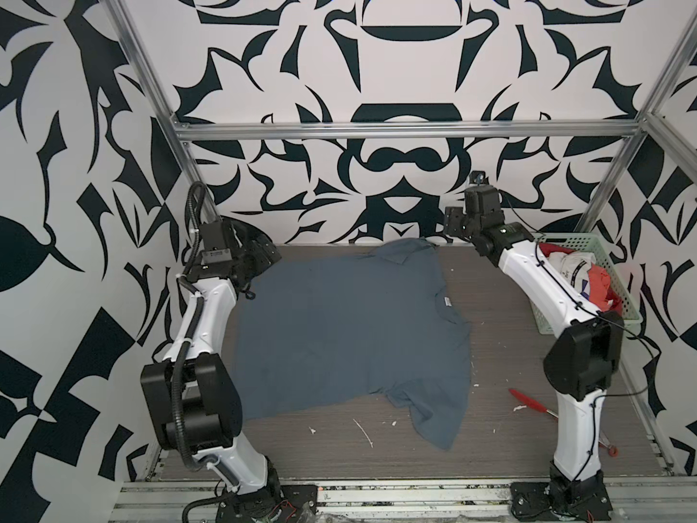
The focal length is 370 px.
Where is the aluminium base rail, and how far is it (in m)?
(139, 503), 0.767 m
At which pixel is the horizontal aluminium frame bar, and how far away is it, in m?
(177, 124), 0.936 m
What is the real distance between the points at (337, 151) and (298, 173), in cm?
14.0
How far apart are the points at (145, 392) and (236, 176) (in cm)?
78.3
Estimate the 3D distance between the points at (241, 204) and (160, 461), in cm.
72.7
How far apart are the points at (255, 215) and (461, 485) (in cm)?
95.8
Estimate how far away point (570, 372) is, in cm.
54.4
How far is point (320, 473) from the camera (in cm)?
79.9
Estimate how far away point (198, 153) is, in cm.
101.8
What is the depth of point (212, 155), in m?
1.024
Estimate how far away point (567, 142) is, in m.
1.006
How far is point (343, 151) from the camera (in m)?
1.025
